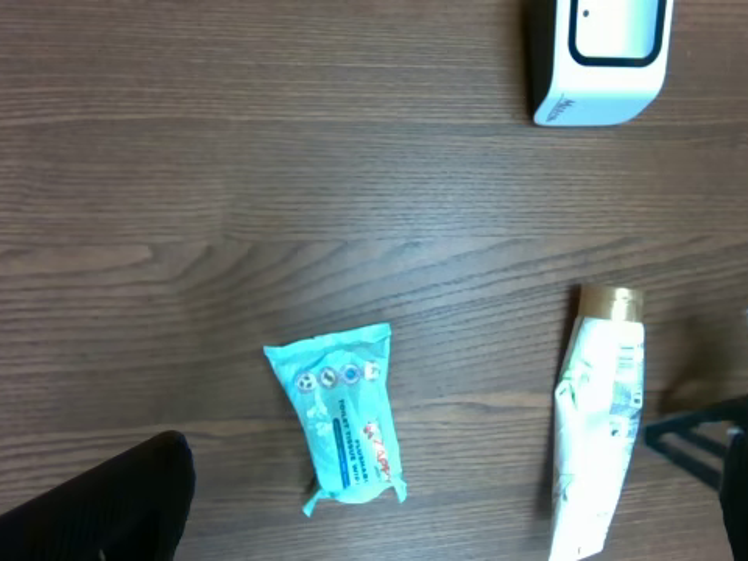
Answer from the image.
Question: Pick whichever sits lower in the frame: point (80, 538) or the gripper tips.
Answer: In the frame, point (80, 538) appears lower than the gripper tips.

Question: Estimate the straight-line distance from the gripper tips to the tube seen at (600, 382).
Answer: My estimate: 32.0 centimetres.

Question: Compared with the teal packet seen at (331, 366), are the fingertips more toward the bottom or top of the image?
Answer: The fingertips are nearer the bottom of the image than the teal packet seen at (331, 366).

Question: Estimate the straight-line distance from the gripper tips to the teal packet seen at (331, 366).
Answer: My estimate: 26.9 centimetres.

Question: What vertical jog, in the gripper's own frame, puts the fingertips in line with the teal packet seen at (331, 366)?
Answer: The gripper should go 13.4 centimetres down.

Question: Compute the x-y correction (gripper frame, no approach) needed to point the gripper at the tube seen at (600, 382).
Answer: It's 11.6 centimetres right and 16.9 centimetres down in the gripper's frame.

